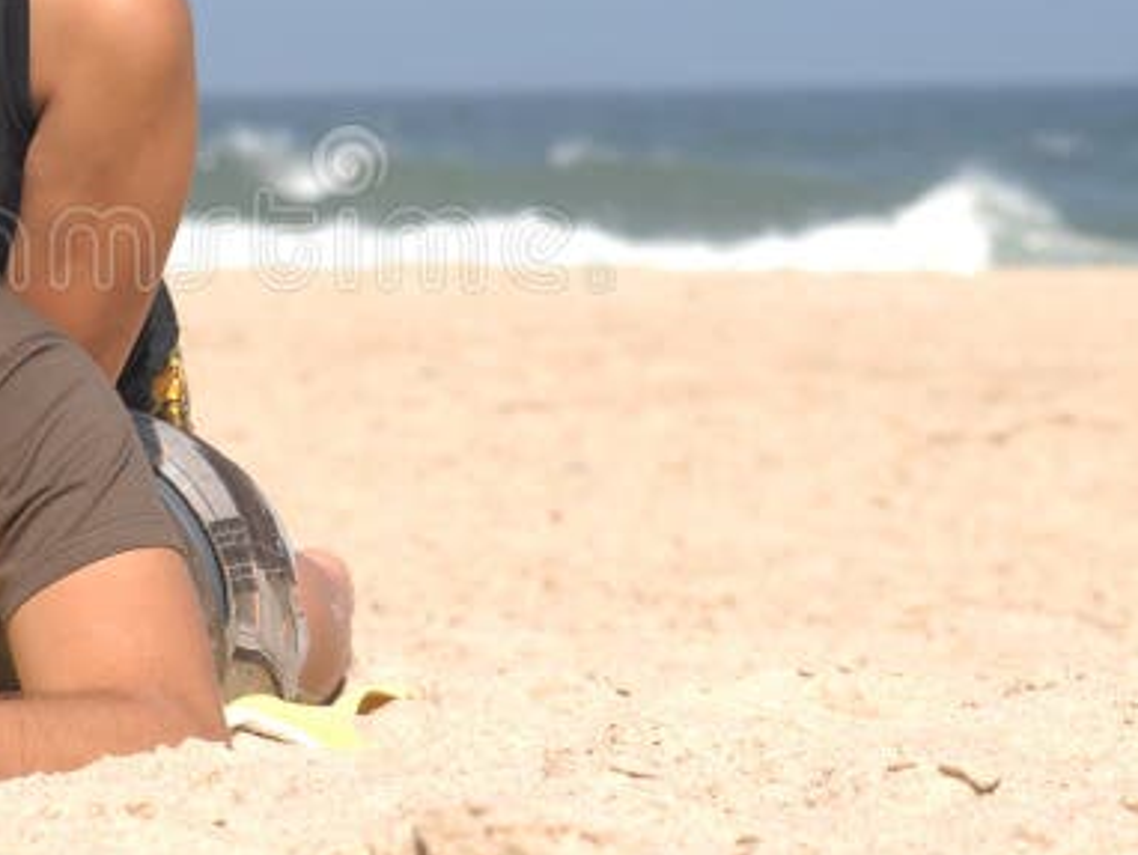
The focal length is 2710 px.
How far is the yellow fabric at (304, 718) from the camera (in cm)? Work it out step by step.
Edges: (225, 715), (406, 697)
Physical size ≈ 24.4 cm
Size in the image = √((406 − 225)² + (715 − 697)²) = 182 px
Distance = focal length × physical size ÷ size in the image = 2710 × 24.4 ÷ 182 = 363.3 cm
